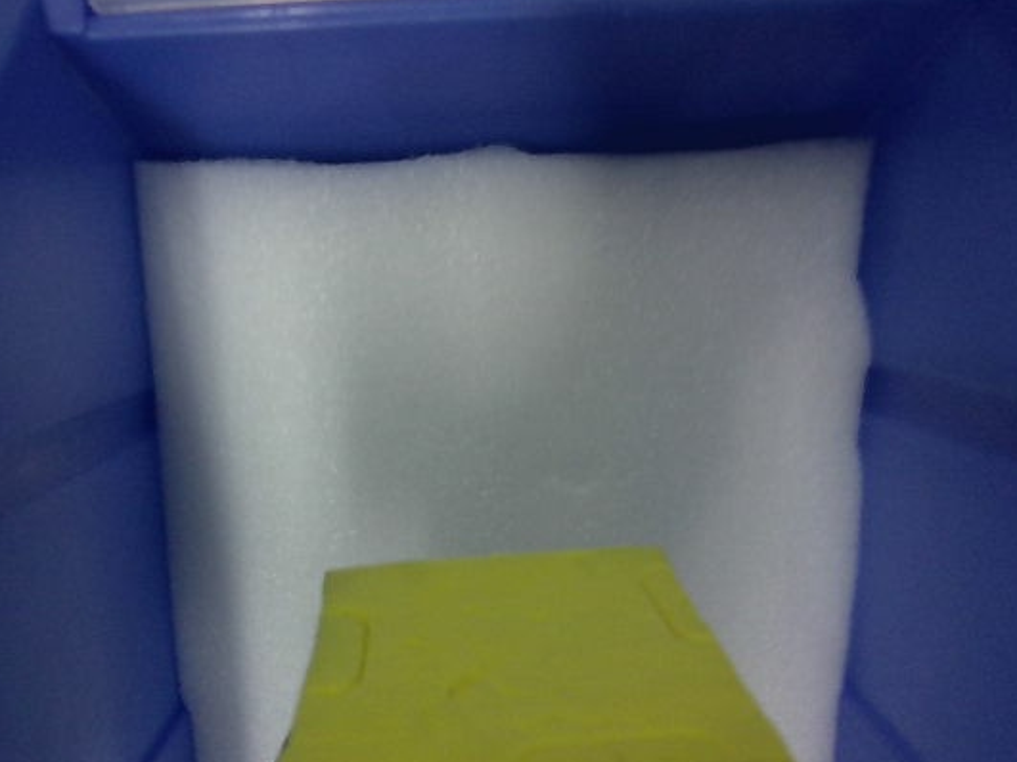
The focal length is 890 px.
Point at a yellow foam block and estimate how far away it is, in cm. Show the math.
Position in the image: (529, 709)
Edges: (299, 708), (757, 708)
Size in pixels = 757 - 299 = 458 px
Actual size ~ 6.2 cm
Depth = focal length * actual size / size in pixels = 890 * 6.2 / 458 = 12.0 cm
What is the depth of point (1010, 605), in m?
0.164
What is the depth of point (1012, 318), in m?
0.161
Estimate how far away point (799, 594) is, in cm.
21.8
